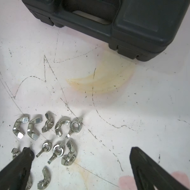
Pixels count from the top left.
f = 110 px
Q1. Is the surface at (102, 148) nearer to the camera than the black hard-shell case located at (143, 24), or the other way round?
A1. black hard-shell case located at (143, 24)

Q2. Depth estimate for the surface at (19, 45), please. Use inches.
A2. 7.8

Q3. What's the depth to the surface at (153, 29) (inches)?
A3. 5.0

